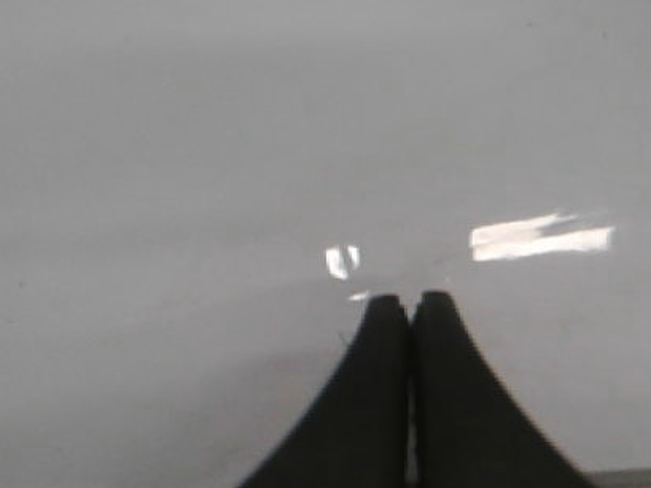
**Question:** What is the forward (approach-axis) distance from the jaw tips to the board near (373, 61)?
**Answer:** Estimated 0.051 m.

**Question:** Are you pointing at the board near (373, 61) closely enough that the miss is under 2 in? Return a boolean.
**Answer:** true

